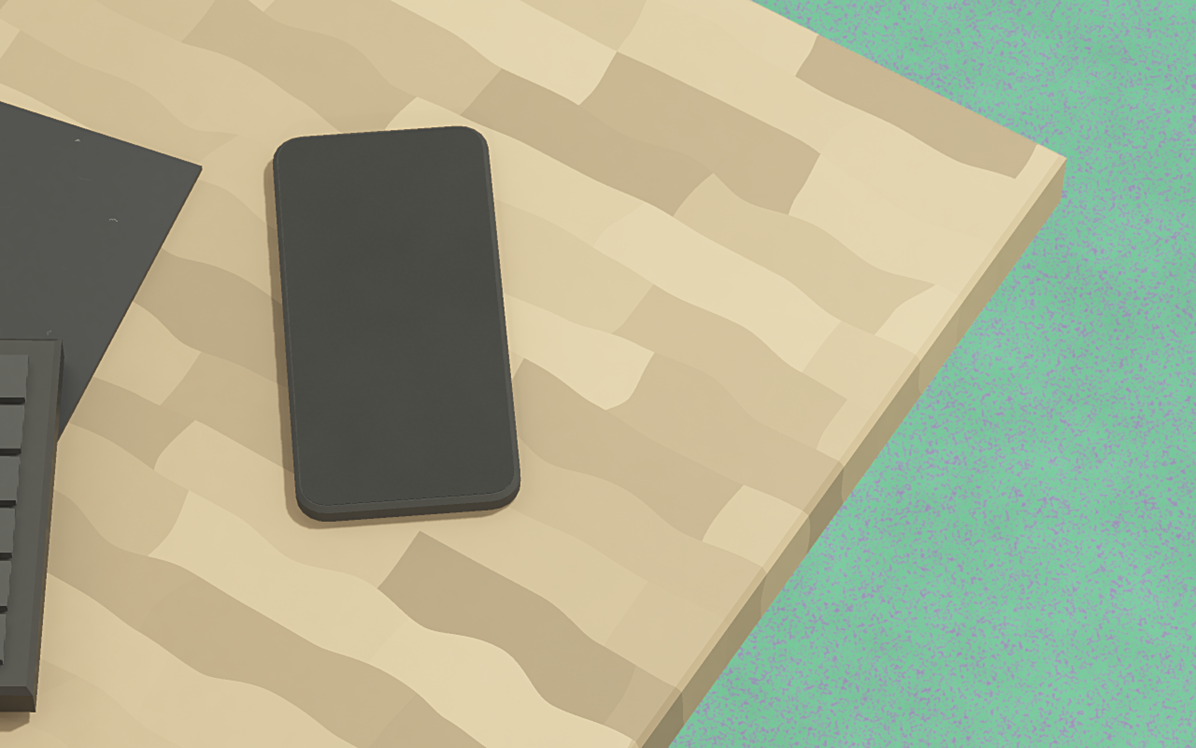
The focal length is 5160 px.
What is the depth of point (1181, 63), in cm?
279.3
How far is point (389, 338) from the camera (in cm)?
163.8
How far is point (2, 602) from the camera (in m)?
1.570
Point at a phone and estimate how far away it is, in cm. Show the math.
Position in the image: (394, 324)
Endpoints: (284, 331), (504, 315)
Apparent size = √((504 - 284)² + (331 - 315)²) = 221 px
Actual size ≈ 7.0 cm
Depth = focal length · actual size / apparent size = 5160 · 7.0 / 221 = 163.4 cm
